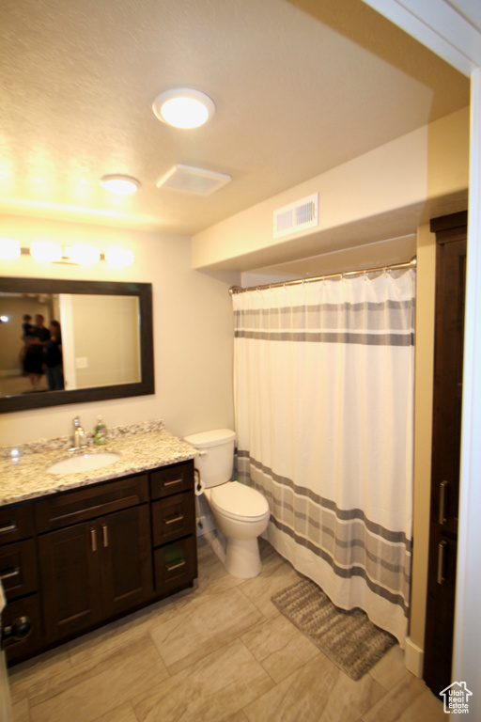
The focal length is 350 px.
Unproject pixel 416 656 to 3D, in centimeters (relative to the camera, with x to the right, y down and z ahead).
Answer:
(85, 143, 167)

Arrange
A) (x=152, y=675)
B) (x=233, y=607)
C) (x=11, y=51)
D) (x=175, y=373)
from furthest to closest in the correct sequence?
(x=175, y=373), (x=233, y=607), (x=152, y=675), (x=11, y=51)

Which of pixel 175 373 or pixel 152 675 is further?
pixel 175 373

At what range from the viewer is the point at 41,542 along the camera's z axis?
5.76 feet

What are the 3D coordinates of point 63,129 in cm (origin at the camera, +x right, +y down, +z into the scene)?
(-63, -83, 123)

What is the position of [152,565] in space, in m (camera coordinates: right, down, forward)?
(-0.53, 1.23, 2.08)

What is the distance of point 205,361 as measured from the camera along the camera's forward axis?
289 cm

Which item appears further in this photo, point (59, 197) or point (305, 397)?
point (305, 397)

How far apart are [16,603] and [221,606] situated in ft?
3.69

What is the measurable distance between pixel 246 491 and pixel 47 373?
1.60 metres

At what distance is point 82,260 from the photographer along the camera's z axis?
7.45 ft

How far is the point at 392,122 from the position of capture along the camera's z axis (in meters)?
1.21

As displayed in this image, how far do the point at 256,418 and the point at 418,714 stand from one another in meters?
1.77

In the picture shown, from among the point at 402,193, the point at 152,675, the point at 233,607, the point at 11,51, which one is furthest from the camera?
the point at 233,607

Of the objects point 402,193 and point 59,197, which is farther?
point 59,197

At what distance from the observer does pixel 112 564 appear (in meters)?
1.95

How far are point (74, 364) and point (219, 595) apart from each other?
5.84 ft

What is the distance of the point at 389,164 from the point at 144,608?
2.70 meters

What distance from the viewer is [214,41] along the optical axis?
0.86m

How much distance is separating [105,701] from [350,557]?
1410mm

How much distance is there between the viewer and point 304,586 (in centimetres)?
229

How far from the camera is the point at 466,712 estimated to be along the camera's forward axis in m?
0.64

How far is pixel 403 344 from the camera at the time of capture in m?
1.71
